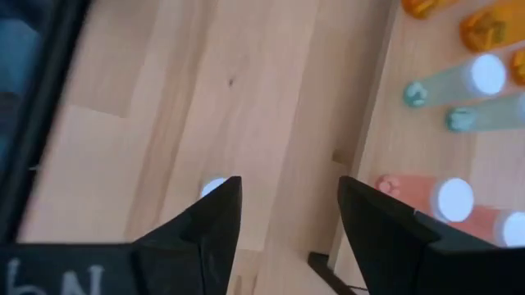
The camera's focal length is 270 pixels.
Tell me the along-axis distance from the gripper's tips to the orange bottle at pixel (493, 28). (in millimetres)
=> About 147 millimeters.
Tool tip moves 20 millimeters along its heading. Still short of the white cap at pixel (453, 197) afterwards? Reply YES or NO.
=> YES.
Left or right: which way must the jaws travel to line up with the white cap at pixel (453, 197)?
=> Right.
The orange bottle at pixel (493, 28) sideways from the fingers: how far, in millimetres?
=> Right by 185 millimeters.
Gripper frame: the orange bottle at pixel (493, 28)'s up/down offset from the tool axis, in millimetres?
=> Up by 72 millimeters.
